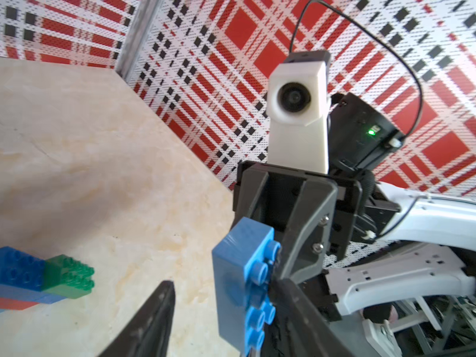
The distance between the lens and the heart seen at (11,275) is 18.0 centimetres.
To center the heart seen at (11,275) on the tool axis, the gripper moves 19.3 centimetres left and 6.8 centimetres down.
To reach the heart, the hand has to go left.
